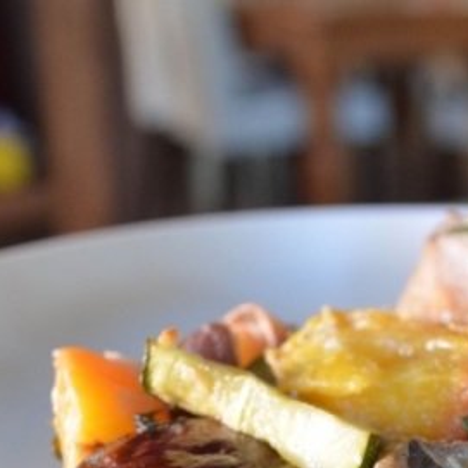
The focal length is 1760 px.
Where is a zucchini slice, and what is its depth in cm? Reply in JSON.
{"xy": [261, 415], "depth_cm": 32.1}
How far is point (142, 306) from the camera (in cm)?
43.4
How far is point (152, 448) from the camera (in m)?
0.315
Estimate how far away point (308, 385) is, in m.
0.329
